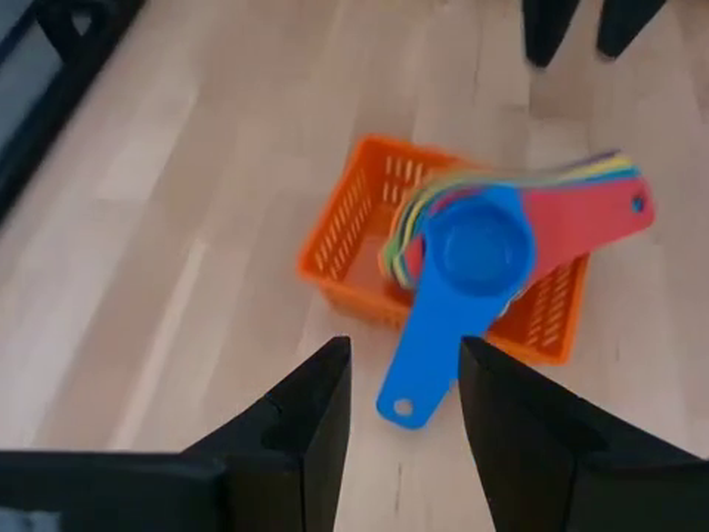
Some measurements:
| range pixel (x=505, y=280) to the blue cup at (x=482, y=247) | 2.0 cm |
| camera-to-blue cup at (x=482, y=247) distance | 24.5 cm |
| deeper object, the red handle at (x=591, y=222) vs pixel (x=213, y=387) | Pixel (x=213, y=387) |
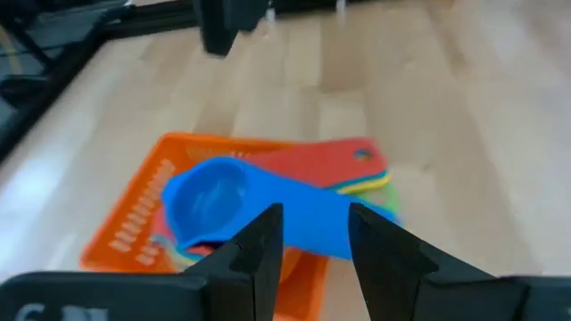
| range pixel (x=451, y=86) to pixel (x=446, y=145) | 8.5 cm |
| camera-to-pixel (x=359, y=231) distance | 9.2 cm |
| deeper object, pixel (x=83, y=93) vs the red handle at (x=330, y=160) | Pixel (x=83, y=93) |
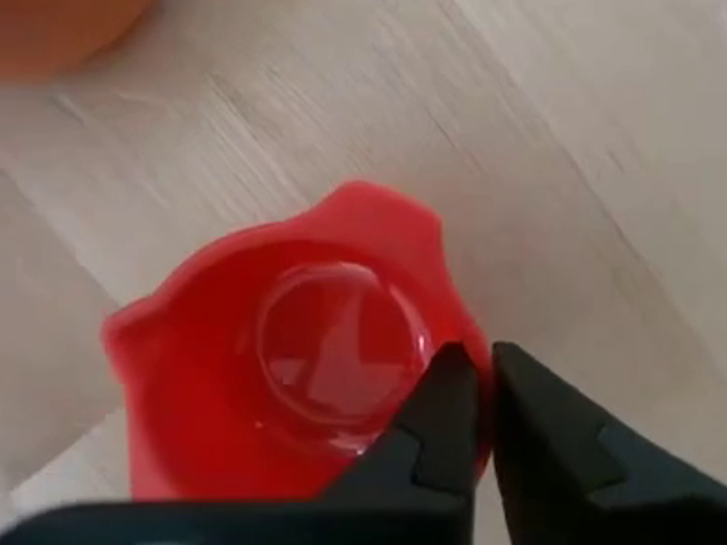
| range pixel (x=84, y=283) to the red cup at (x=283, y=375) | 4.7 cm |
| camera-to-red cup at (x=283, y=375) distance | 12.4 cm |
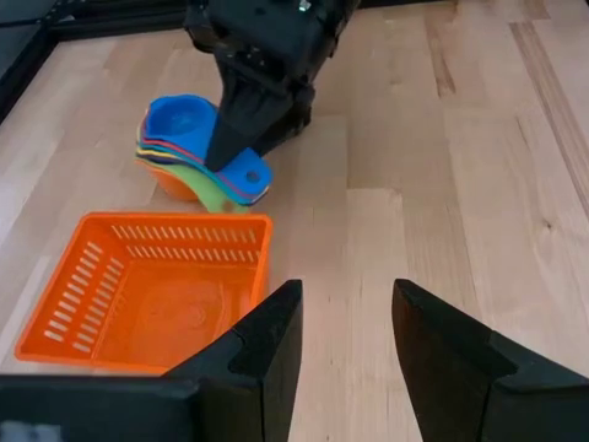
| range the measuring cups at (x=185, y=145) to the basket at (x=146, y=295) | 12.5 cm |
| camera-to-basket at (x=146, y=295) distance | 32.7 cm |
